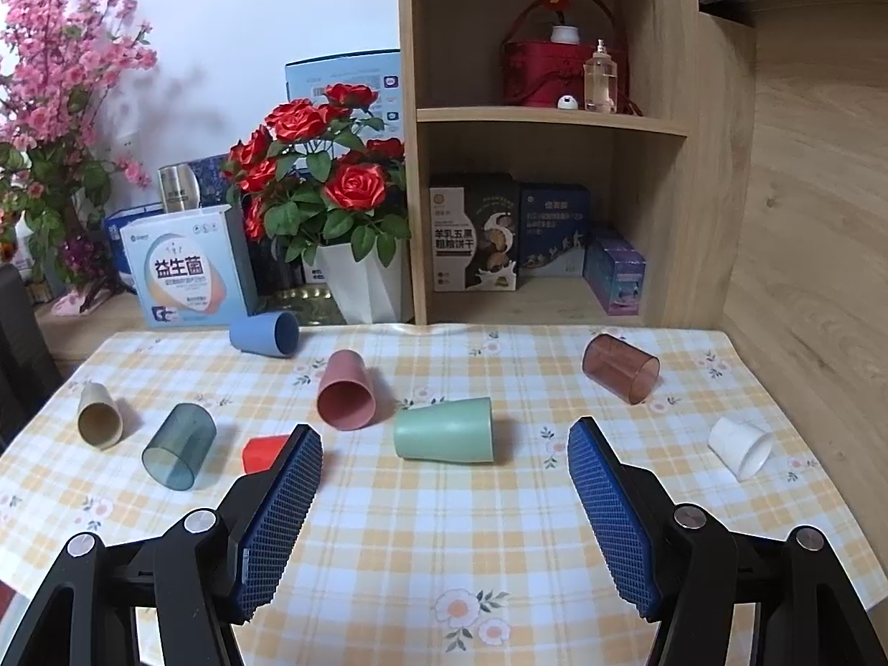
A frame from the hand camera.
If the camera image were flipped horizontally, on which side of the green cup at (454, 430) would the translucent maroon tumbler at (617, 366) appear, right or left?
Left.
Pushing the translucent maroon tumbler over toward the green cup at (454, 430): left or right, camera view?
Left.
